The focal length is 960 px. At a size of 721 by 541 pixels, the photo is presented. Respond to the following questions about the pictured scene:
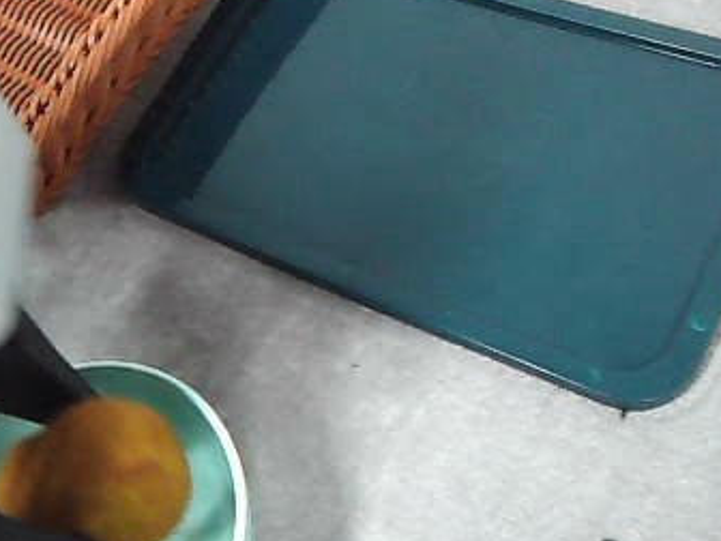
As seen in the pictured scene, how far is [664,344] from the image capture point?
36.1cm

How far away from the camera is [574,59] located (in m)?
0.428

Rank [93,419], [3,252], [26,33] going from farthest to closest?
1. [26,33]
2. [93,419]
3. [3,252]

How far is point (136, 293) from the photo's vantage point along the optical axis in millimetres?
419

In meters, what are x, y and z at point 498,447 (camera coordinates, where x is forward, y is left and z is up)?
(0.358, -0.051, -0.066)

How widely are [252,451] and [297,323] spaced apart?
0.187 ft

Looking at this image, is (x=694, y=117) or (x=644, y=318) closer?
(x=644, y=318)

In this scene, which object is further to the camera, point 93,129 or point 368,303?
point 93,129

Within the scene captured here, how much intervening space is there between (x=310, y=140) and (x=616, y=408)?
17.7cm

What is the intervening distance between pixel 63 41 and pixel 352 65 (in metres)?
0.148

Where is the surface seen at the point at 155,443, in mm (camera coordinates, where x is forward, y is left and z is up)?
(301, 65, -55)

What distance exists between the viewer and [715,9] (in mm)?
430

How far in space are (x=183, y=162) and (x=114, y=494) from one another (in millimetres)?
193

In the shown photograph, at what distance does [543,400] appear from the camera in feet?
1.193

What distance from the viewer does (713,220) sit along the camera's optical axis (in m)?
0.381

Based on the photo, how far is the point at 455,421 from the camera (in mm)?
365

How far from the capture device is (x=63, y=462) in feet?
0.952

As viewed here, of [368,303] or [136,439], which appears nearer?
[136,439]

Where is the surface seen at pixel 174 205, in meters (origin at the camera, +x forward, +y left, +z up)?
(0.430, 0.083, 0.029)

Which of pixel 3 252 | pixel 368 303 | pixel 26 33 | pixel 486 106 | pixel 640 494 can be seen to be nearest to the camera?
pixel 3 252

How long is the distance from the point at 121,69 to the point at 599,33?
21.0 centimetres

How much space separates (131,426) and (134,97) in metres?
0.219

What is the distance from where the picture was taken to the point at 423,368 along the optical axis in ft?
1.241
